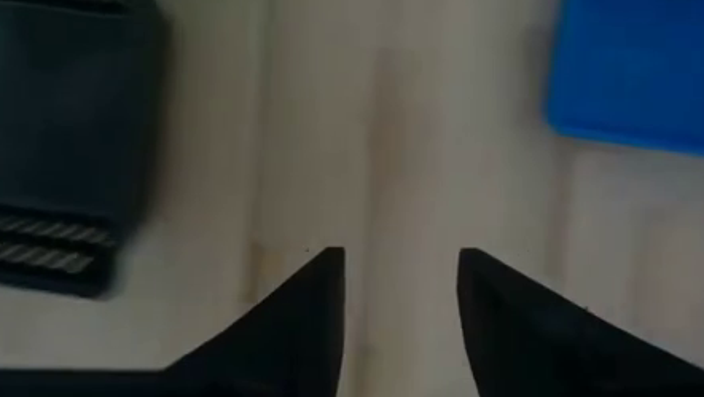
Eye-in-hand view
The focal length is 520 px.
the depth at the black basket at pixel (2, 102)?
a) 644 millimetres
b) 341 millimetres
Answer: b)
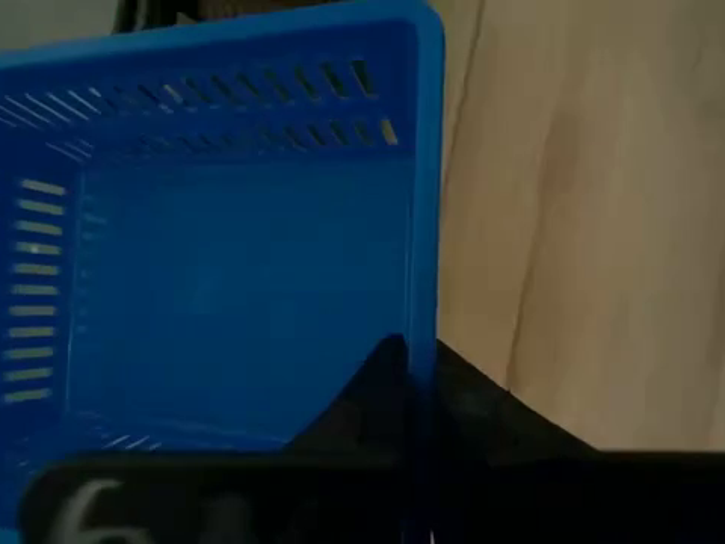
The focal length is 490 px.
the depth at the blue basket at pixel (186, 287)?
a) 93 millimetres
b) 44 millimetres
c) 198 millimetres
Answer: c)
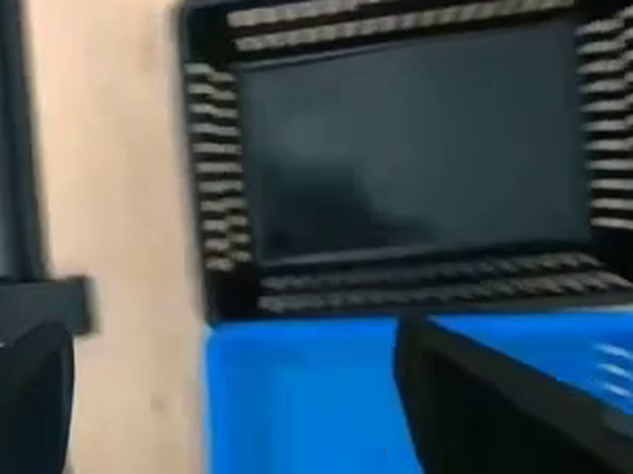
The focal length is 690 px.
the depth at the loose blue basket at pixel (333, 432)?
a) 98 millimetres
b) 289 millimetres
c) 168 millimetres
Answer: b)
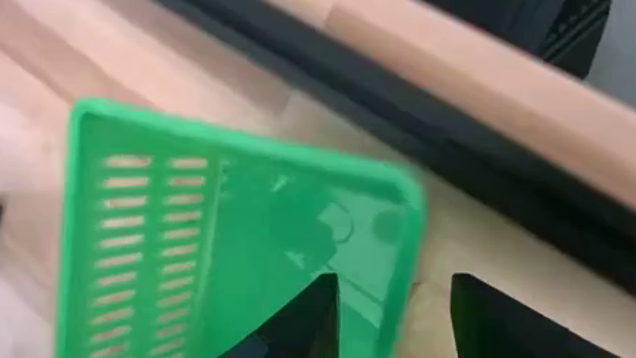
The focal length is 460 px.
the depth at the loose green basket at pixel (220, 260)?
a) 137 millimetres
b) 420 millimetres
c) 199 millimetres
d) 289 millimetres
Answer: c)
